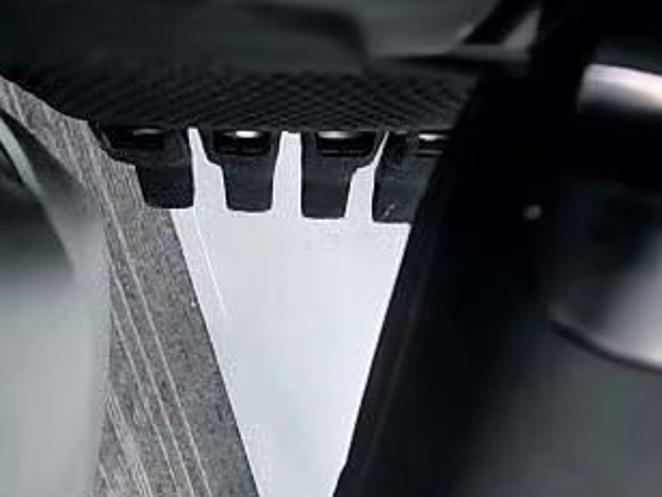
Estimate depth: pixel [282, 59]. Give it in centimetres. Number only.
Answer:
6.2
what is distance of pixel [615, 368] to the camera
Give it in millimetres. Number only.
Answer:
42
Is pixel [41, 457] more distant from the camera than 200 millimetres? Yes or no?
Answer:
no
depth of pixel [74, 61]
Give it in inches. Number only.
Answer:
2.6
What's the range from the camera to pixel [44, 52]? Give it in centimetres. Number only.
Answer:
6.3
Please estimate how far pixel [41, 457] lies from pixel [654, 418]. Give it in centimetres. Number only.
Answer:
6.8
